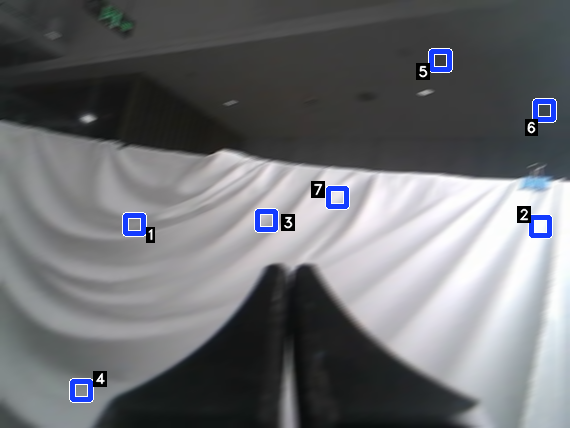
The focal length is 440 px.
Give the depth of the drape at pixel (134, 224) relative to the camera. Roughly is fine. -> around 116 cm
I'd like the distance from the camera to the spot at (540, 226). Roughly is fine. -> around 89 cm
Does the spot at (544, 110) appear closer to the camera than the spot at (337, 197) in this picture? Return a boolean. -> false
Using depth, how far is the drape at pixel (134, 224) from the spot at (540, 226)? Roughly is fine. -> around 95 cm
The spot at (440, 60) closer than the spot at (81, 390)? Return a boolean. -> false
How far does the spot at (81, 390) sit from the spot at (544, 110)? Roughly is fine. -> around 286 cm
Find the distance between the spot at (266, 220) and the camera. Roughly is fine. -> around 105 cm
